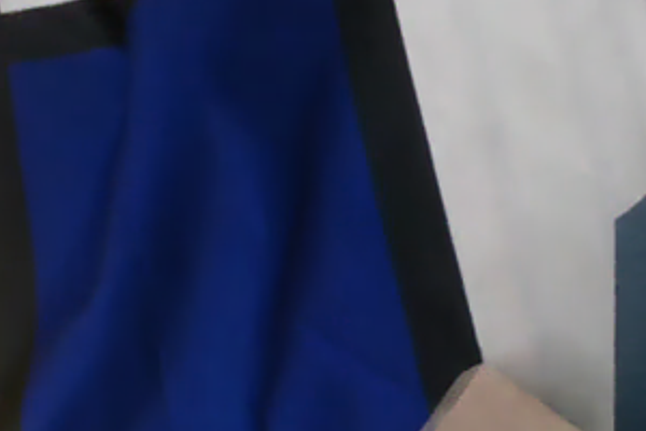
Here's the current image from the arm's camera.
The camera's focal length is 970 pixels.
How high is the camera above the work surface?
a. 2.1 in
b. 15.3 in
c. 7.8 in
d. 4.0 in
b
